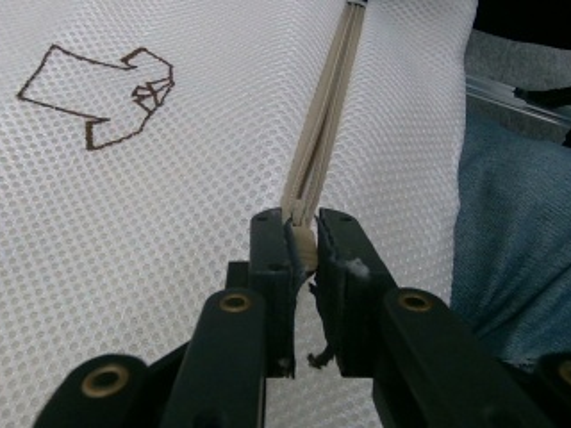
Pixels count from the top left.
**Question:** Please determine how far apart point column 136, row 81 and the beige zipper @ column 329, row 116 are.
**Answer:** 96 millimeters

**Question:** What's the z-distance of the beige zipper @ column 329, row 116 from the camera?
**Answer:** 184 millimeters

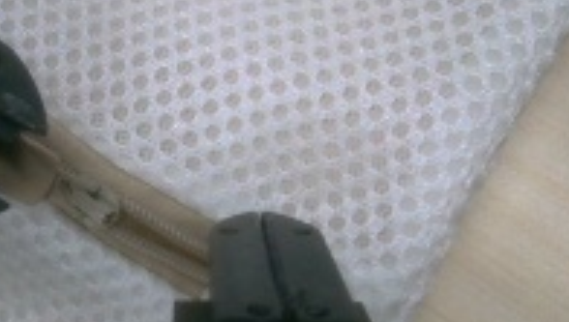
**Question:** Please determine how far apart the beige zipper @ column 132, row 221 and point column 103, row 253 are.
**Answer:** 8 millimeters

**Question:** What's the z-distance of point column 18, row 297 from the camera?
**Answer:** 107 millimeters

